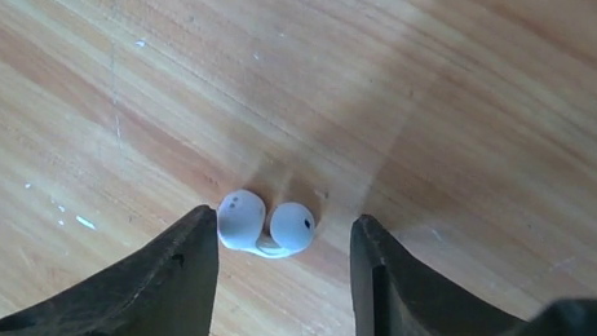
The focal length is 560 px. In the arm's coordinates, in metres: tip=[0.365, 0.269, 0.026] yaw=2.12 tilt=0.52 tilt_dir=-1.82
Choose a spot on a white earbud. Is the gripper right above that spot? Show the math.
White earbud: at (288, 238)
Where the gripper would land: (287, 211)
Error right in the picture ≈ 0.002 m
Error up in the picture ≈ -0.007 m
Picture right, in the arm's axes = (cos(yaw), sin(yaw)) = (cos(2.12), sin(2.12)) = (-0.522, 0.853)
Picture up, in the arm's axes = (-sin(yaw), cos(yaw)) = (-0.853, -0.522)
Move = error right × picture right + error up × picture up = 0.002 × (-0.522, 0.853) + (-0.007) × (-0.853, -0.522) = (0.005, 0.005) m
Target = tip + move = (0.365, 0.269) + (0.005, 0.005) = (0.370, 0.274) m
Distance to move = √(0.005² + 0.005²) = 0.007 m
Lined up (within 0.02 m)? 0.007 < 0.02, so yes
